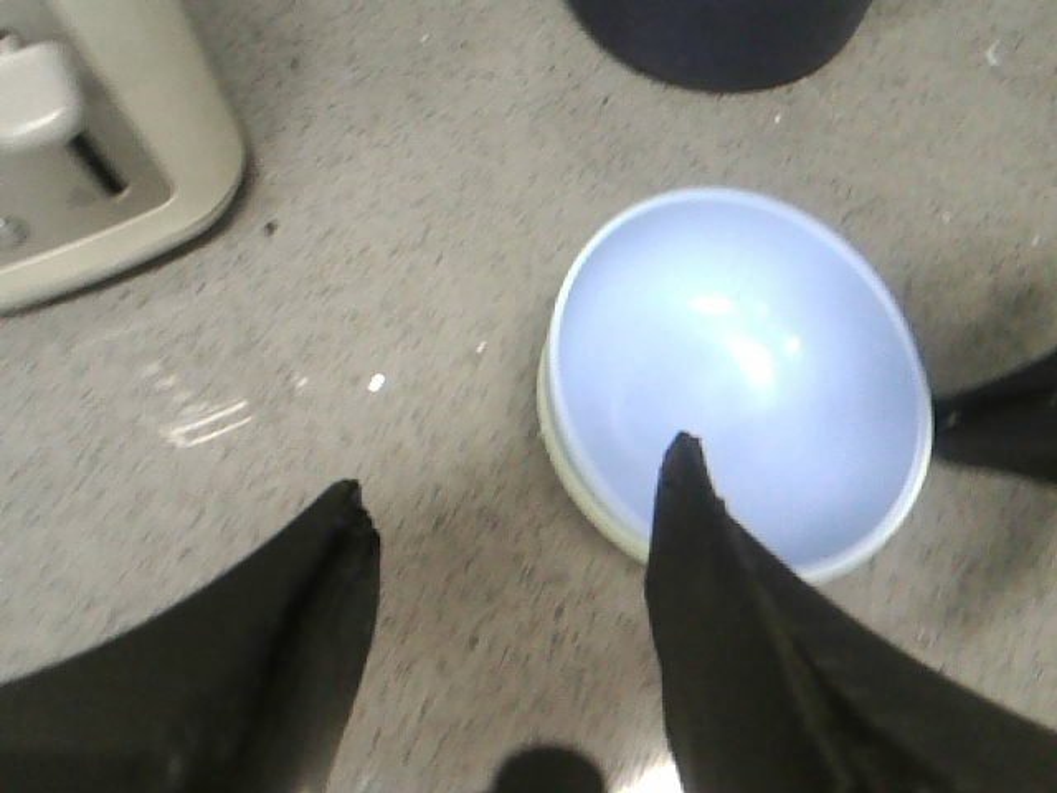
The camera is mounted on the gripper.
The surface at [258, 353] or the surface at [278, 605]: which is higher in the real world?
surface at [278, 605]
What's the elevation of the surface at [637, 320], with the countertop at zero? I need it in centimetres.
2.9
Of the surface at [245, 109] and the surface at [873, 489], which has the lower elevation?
surface at [245, 109]
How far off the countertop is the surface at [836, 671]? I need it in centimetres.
23.6
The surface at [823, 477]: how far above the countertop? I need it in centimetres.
3.3
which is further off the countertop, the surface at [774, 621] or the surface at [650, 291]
surface at [774, 621]
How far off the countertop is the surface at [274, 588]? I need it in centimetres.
22.6
